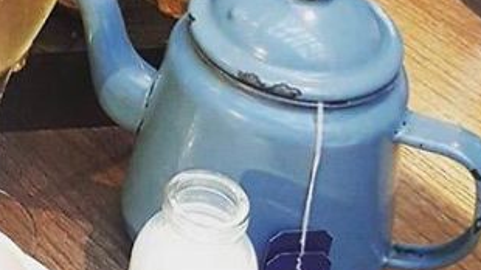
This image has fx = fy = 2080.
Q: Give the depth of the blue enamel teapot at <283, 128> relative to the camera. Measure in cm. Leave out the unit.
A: 94.5
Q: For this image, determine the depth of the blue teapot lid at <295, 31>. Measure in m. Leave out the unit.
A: 0.962
